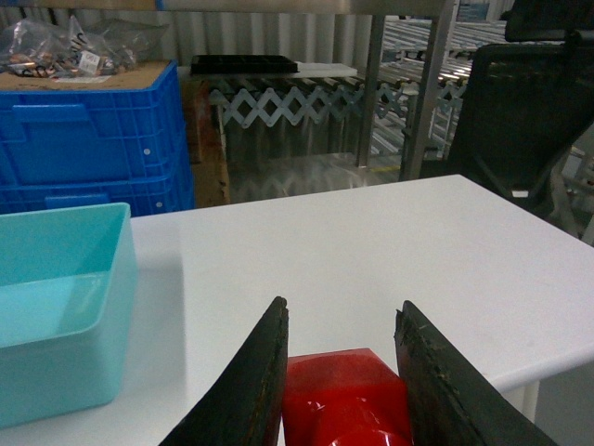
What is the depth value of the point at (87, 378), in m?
The point at (87, 378) sits about 0.324 m away.
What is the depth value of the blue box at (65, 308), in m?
The blue box at (65, 308) sits about 0.455 m away.
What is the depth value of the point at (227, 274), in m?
The point at (227, 274) sits about 0.528 m away.
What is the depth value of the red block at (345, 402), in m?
The red block at (345, 402) sits about 0.083 m away.
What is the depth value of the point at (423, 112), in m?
The point at (423, 112) sits about 1.128 m away.
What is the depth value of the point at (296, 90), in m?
The point at (296, 90) sits about 1.611 m away.
